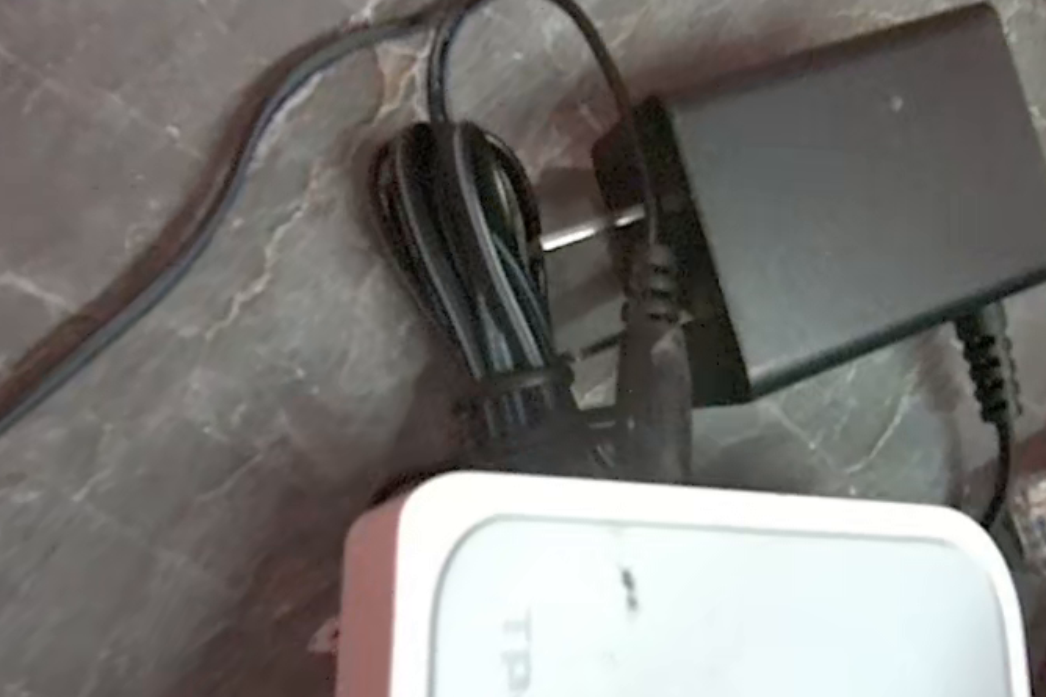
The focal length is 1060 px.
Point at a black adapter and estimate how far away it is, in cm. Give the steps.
Pixel: (860, 212)
Endpoints: (784, 60), (887, 343)
Apparent size = sqrt((887 - 784)^2 + (343 - 60)^2) = 301 px
Real size ≈ 3.4 cm
Depth = focal length * real size / apparent size = 1060 * 3.4 / 301 = 12.0 cm
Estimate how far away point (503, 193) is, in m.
0.131
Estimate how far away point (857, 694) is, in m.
0.102
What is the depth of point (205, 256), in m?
0.133
